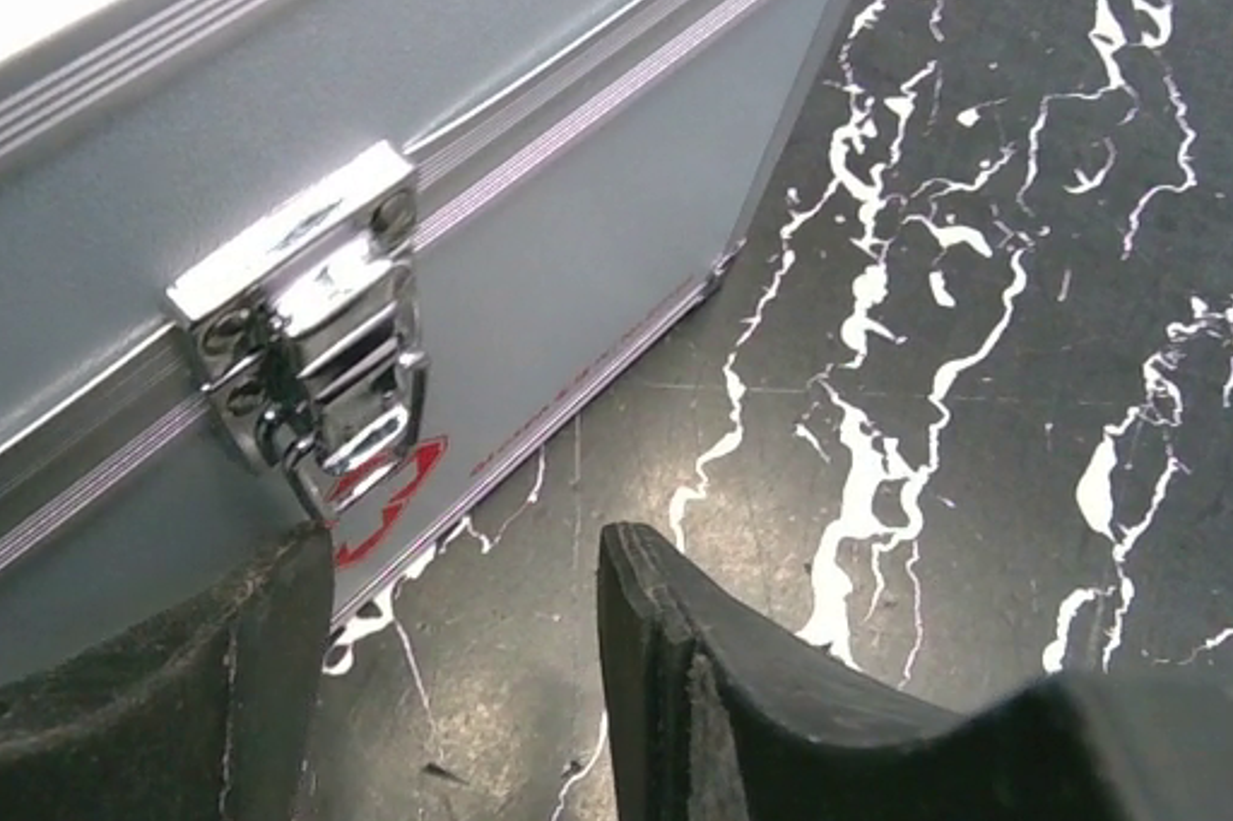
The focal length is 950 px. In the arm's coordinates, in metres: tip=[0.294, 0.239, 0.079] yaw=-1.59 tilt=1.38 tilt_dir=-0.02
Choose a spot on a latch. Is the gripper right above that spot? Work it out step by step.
Latch: pixel (297, 314)
Spot straight below the gripper: (463, 649)
Offset right in the picture: about -0.016 m
Offset up in the picture: about -0.001 m
Picture right, in the arm's axes = (cos(yaw), sin(yaw)) = (cos(-1.59), sin(-1.59)) = (-0.019, -1.000)
Picture up, in the arm's axes = (-sin(yaw), cos(yaw)) = (1.000, -0.019)
Move = offset right * picture right + offset up * picture up = -0.016 * (-0.019, -1.000) + (-0.001) * (1.000, -0.019) = (-0.001, 0.016) m
New position = tip + move = (0.294, 0.239) + (-0.001, 0.016) = (0.293, 0.255) m
Distance to move = sqrt((-0.001)^2 + 0.016^2) = 0.016 m
Lined up (within 0.02 m)? 0.016 < 0.02, so yes
